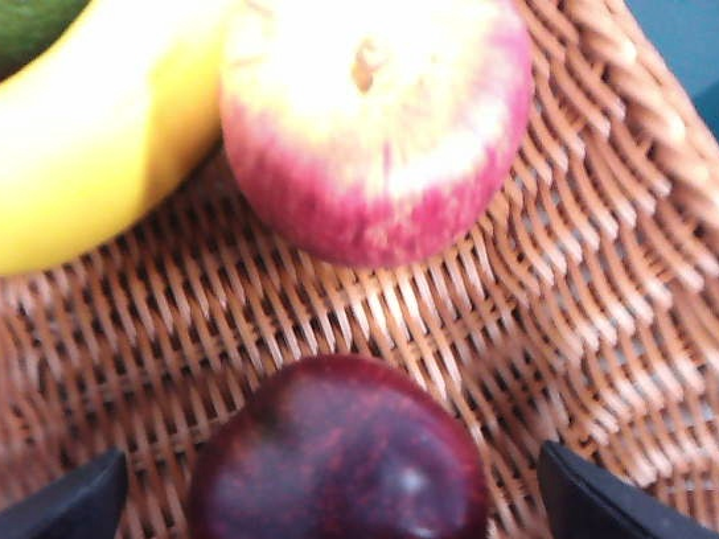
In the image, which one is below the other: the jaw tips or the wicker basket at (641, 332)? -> The jaw tips
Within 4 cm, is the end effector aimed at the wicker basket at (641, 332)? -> No
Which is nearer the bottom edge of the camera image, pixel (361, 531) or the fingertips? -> Pixel (361, 531)
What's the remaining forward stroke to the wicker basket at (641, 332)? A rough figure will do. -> 3 cm
